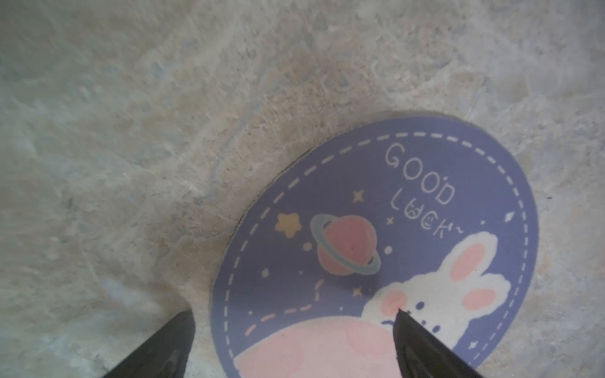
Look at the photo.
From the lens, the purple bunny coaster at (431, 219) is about 9.8cm away.
